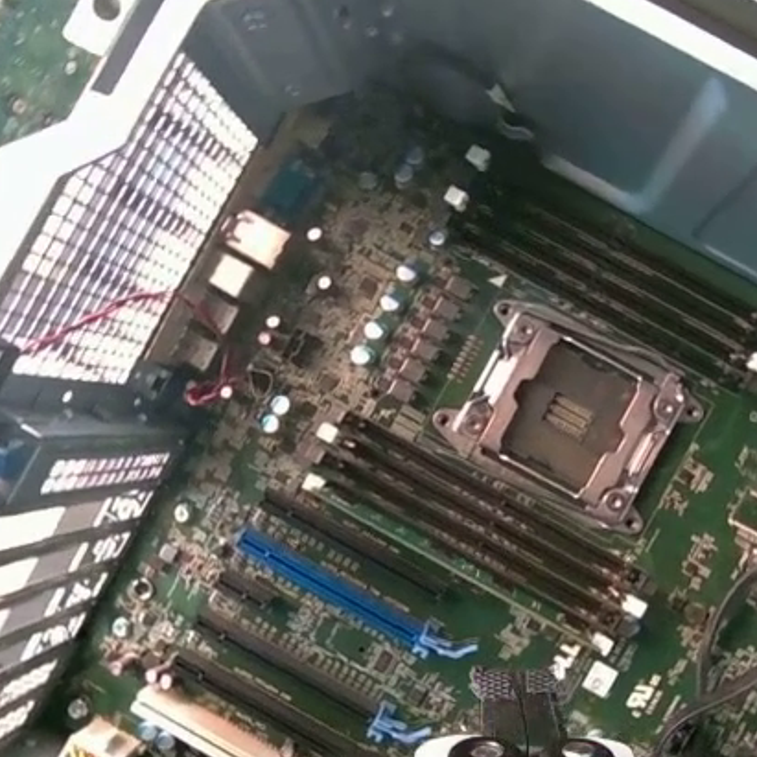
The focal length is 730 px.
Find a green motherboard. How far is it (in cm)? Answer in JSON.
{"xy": [387, 304], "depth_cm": 31.8}
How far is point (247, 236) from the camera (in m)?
0.298
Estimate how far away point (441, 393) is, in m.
0.324
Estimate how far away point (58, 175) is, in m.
0.178
